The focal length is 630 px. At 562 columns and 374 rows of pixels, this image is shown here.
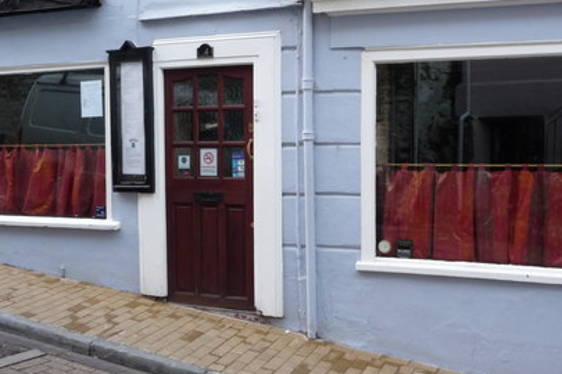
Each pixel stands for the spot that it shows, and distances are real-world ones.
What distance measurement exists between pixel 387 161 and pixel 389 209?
440 millimetres

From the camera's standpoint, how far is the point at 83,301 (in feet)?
20.6

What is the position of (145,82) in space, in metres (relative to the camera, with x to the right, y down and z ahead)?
(-1.36, -1.05, 6.26)

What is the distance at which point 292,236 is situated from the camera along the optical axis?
5831 mm

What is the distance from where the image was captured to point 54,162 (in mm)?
7130

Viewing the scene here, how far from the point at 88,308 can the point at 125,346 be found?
0.99 metres

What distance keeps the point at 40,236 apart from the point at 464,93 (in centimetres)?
475

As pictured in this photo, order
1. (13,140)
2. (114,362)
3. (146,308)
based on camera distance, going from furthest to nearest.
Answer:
(13,140), (146,308), (114,362)

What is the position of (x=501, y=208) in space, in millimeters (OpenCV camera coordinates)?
(1912, 186, 5419)

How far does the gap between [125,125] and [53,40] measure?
53.6 inches

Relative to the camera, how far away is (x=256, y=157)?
592 cm

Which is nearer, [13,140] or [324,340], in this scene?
[324,340]

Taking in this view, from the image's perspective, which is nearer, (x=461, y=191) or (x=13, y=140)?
(x=461, y=191)

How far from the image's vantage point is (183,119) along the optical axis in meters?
6.31

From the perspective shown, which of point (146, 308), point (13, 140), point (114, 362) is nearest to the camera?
point (114, 362)

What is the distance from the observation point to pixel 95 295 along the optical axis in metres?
6.46

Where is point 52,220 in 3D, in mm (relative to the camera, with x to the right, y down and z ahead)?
(-2525, 374, 6913)

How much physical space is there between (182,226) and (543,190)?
3.39 m

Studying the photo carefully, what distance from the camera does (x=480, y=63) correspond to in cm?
532

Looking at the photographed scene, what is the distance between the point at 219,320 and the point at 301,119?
208 centimetres

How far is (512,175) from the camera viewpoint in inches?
212

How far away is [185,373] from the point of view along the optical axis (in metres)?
4.97

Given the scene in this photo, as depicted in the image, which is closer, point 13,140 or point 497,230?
point 497,230
